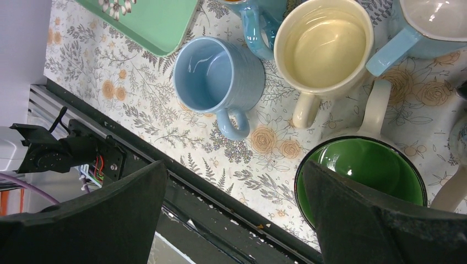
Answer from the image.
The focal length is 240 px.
Where should a robot be, right or left of the cream mug seen at 321,60, to push it away from the side edge of the picture it's nearest?
Right.
Which direction, right or left in the image, do you nudge the light blue mug seen at 219,79 to move it nearer the cream mug seen at 321,60?
Right.
Suppose we store range-from-camera for the light blue mug seen at 219,79 and the blue-handled mug seen at 261,14. Which gets the maximum of the two ranges, the light blue mug seen at 219,79 or the blue-handled mug seen at 261,14?
The light blue mug.
